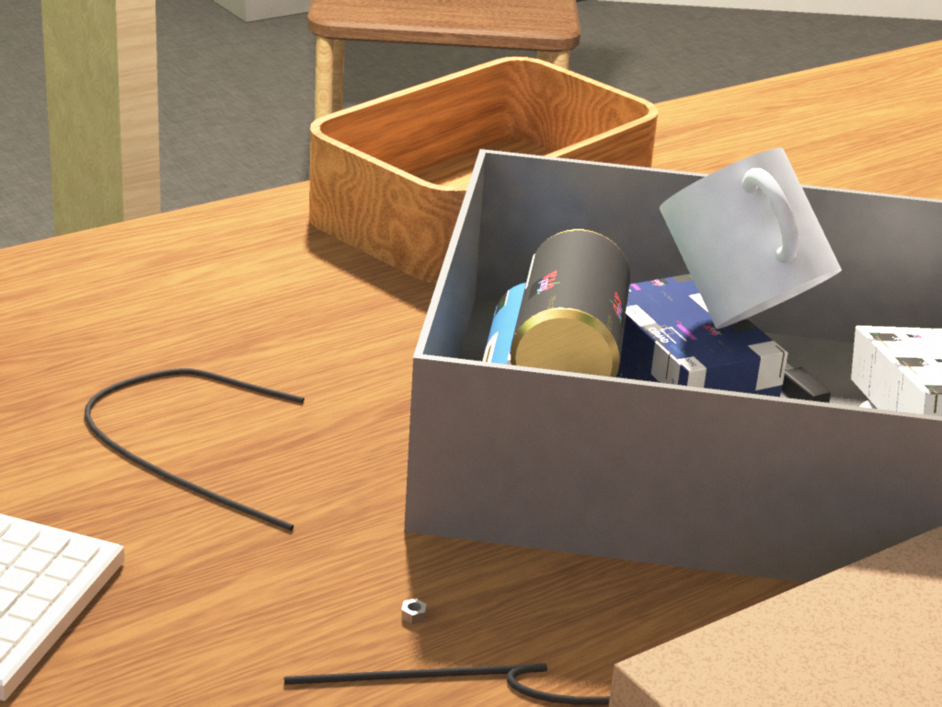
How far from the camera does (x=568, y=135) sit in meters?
1.56

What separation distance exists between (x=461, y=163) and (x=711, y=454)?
0.58 meters

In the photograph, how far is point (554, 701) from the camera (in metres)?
0.96

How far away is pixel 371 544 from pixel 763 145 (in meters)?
0.71

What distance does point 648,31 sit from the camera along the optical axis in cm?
429.0

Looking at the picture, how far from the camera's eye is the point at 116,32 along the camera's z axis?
87.66 inches

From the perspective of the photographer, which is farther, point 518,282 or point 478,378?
point 518,282

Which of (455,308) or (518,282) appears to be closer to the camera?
(455,308)

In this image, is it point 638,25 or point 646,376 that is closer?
point 646,376

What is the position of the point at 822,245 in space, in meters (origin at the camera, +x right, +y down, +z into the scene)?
(0.219, -0.067, 1.131)

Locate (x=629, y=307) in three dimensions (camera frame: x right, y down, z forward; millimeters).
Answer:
(105, -30, 1197)

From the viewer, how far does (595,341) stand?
3.531ft

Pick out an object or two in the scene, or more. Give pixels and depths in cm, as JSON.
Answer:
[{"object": "bin", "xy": [449, 146], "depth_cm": 154.5}]

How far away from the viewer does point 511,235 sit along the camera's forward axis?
1.31 metres

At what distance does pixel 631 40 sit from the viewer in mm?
4229

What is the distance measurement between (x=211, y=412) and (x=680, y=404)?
13.09 inches

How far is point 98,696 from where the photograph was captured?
94.0cm

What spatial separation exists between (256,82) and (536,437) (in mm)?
2936
